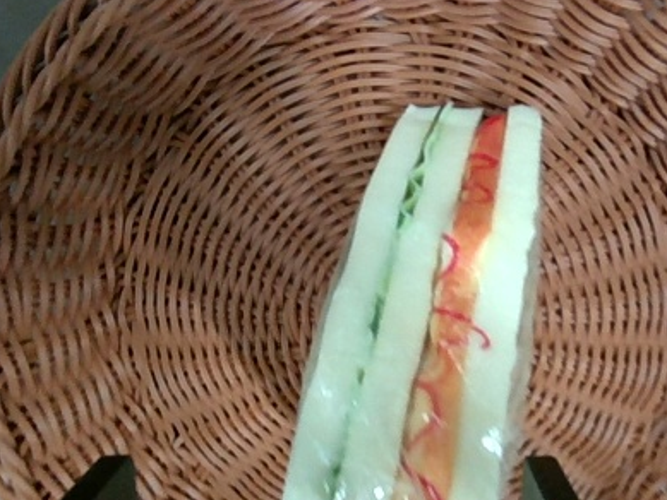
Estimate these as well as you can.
<question>Work out which of point (371, 267) and point (491, 62) is closer to the camera. Format: JSON</question>
<answer>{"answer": "point (371, 267)"}</answer>
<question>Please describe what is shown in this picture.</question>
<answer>The picture shows a sandwich in clear wrapping, with green and orange-red fillings between slices of white bread, lying in a brown woven basket.</answer>
<question>What depth does the camera see point (640, 278) at in inches? Format: JSON</question>
<answer>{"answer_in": 9.2}</answer>
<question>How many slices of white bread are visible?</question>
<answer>Three slices</answer>
<question>From this vantage point, how far off is point (138, 189) in inches? Format: JSON</question>
<answer>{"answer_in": 10.2}</answer>
<question>Estimate the distance from the camera to the sandwich at pixel (420, 353). (in inches) Format: JSON</question>
<answer>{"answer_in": 6.6}</answer>
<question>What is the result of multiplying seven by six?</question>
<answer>Seven multiplied by six equals forty-two.</answer>
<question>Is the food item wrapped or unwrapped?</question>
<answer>Wrapped in clear plastic</answer>
